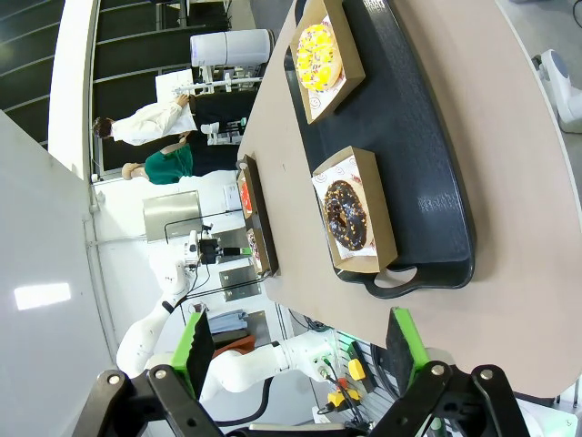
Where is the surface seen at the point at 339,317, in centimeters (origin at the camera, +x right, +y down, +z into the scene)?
(8.8, 16.8, 59.0)

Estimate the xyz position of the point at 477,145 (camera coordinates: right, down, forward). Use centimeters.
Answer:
(15.1, -6.6, 23.4)

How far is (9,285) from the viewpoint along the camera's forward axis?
1.71 m

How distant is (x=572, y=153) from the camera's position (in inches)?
6.17

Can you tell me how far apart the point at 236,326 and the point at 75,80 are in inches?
157.21

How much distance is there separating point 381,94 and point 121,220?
171.67 inches

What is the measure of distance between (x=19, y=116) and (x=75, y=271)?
2.20 m

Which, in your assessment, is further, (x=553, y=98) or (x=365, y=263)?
(x=365, y=263)

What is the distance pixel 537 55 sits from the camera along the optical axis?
162 millimetres

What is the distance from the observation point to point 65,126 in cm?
326.7

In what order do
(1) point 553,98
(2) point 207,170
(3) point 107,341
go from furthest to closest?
(3) point 107,341 > (2) point 207,170 > (1) point 553,98

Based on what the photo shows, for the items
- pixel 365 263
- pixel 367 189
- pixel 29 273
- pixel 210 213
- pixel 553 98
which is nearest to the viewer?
pixel 553 98

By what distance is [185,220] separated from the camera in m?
4.27

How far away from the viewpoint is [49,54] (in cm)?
311.7

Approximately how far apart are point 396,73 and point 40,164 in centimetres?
324.2

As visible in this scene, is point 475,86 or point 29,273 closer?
point 475,86

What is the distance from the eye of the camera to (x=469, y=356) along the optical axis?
0.916ft

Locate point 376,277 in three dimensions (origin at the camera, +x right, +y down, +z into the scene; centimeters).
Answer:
(10.9, 6.5, 41.3)

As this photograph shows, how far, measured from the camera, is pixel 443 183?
0.28 meters

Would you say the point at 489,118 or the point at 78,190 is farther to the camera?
the point at 78,190

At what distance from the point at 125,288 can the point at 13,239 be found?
217.1cm

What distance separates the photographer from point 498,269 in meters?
0.23

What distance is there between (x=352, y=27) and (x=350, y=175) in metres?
0.18
